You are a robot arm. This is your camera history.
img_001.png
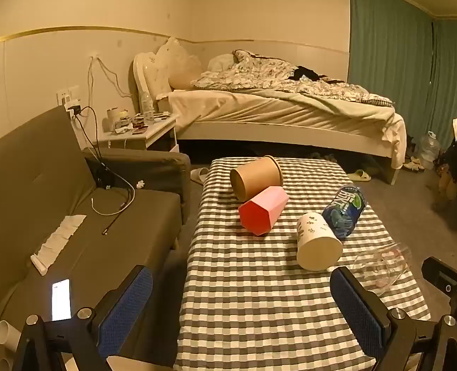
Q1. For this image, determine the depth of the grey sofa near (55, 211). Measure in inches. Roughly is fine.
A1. Around 27in

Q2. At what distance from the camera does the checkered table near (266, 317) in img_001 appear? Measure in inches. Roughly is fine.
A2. Around 10in

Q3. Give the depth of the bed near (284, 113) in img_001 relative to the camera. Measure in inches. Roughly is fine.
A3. Around 56in

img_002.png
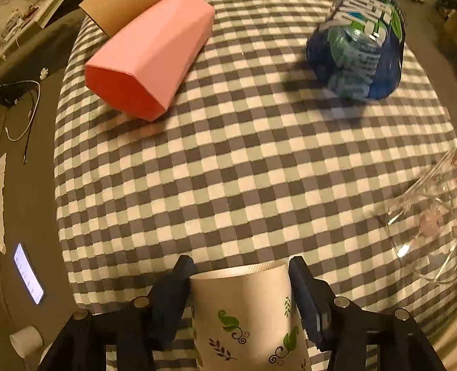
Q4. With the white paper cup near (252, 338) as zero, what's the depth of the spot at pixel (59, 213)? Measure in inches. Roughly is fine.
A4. Around 3in

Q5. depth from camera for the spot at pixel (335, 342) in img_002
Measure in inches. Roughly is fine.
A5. Around 2in

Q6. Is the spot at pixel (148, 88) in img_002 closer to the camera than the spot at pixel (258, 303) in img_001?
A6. Yes

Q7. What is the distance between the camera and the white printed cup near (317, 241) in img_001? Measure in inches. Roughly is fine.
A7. Around 11in

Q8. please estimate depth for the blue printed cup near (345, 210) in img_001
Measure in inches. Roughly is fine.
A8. Around 13in

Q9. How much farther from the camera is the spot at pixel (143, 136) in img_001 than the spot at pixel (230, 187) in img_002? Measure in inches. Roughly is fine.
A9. 36in

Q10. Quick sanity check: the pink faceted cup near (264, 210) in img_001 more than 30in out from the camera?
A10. No

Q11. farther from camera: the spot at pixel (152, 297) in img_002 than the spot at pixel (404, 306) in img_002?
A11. No

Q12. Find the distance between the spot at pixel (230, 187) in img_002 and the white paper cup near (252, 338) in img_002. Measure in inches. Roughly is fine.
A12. Around 4in

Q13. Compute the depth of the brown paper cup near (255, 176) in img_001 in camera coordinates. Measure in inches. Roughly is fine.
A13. Around 17in

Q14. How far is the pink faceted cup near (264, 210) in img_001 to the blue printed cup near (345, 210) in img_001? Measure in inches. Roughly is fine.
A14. Around 6in

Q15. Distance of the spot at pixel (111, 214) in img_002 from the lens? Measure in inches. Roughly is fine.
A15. Around 6in

